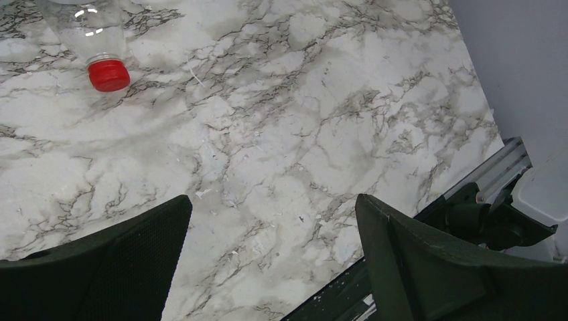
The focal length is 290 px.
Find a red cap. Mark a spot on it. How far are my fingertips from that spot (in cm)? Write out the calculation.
Where the fingertips would meet: pixel (272, 200), depth ≈ 14.9 cm
Red cap: pixel (109, 76), depth ≈ 25.5 cm
Forward = object depth - fingertip depth = 25.5 - 14.9 = 10.6 cm
Right of the fingertips ≈ -15.0 cm
Down from the fingertips ≈ -9.6 cm
Straight-line distance = √(forward² + right² + down²) = √(10.6² + (-15.0)² + (-9.6)²) = 20.7 cm
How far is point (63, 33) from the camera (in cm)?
28.0
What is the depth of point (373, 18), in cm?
48.7
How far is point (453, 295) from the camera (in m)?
0.068
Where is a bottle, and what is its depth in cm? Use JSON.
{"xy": [84, 20], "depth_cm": 29.1}
